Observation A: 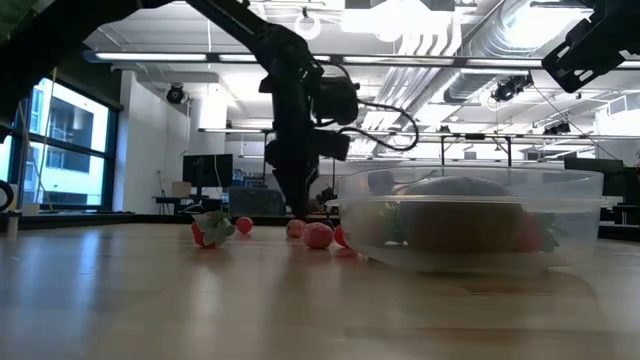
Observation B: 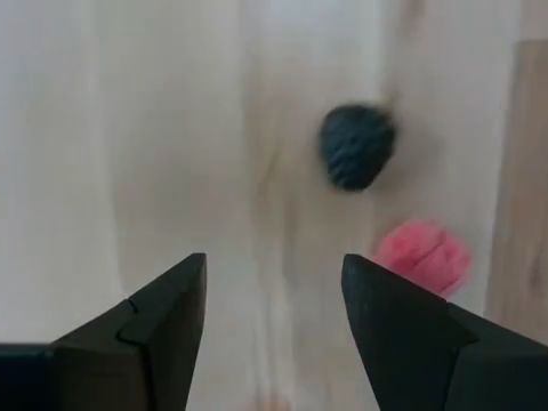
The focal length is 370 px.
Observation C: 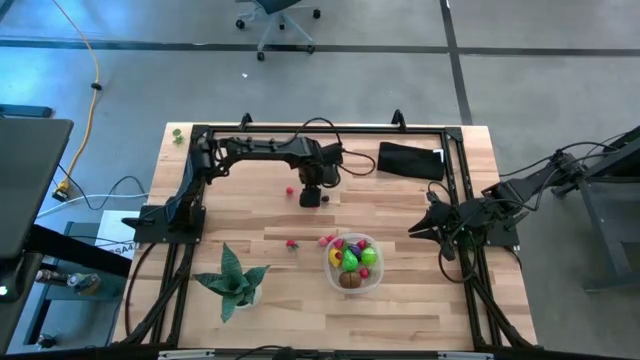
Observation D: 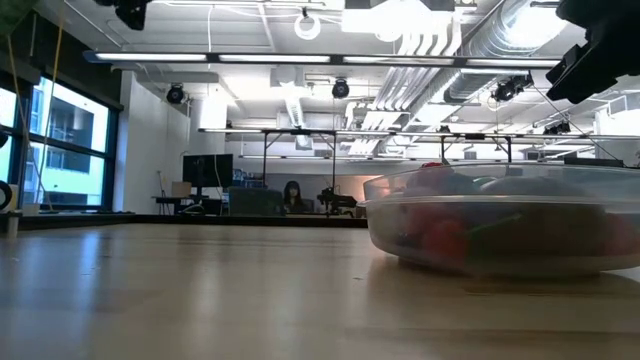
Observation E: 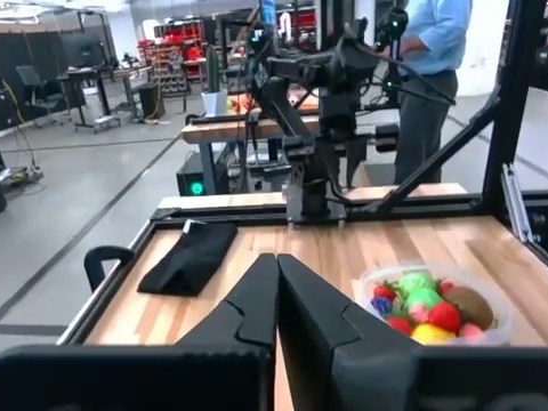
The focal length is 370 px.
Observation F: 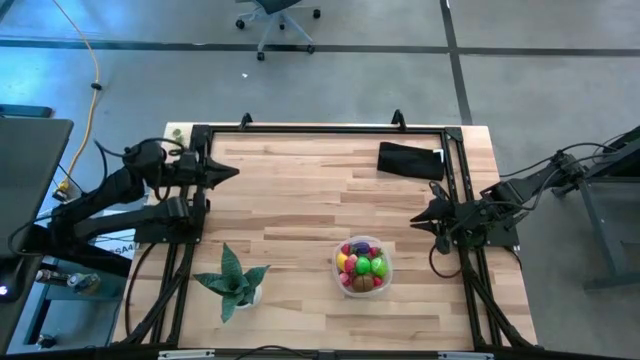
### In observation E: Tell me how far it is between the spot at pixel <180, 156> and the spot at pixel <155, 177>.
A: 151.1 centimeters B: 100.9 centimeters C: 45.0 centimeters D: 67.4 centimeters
D

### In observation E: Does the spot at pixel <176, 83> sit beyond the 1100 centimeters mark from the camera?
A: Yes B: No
B

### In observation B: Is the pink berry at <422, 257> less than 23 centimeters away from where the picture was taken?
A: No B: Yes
B

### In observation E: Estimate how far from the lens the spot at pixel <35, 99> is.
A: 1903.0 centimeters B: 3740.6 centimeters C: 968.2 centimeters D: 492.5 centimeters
D

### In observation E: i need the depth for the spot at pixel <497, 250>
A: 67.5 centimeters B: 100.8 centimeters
A

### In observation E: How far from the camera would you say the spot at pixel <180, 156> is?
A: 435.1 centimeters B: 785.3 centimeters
A

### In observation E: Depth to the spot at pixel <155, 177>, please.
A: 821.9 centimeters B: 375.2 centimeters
B

